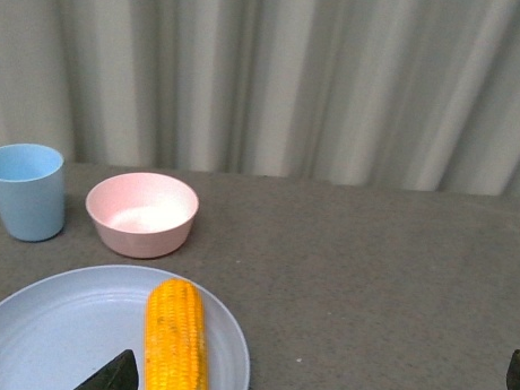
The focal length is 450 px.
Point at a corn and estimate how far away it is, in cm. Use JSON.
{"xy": [175, 340], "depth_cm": 34.5}
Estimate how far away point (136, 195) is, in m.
0.539
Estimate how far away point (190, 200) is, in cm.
52.1
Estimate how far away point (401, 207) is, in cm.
67.3
